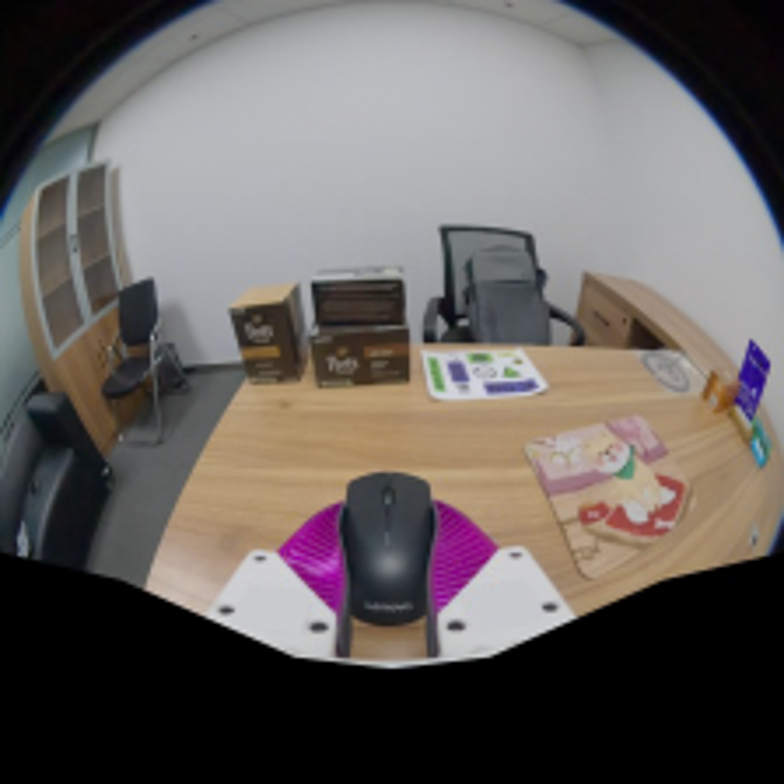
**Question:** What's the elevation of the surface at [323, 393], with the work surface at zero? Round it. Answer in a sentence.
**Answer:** Its height is 0 inches.

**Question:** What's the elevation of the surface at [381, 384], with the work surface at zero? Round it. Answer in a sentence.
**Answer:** Its height is 0 inches.

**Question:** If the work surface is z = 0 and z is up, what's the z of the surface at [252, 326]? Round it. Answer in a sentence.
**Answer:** Its height is 4 inches.

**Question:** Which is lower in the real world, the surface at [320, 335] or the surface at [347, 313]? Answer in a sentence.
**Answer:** It's the surface at [320, 335].

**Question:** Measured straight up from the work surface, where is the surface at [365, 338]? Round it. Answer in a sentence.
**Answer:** Its height is 3 inches.

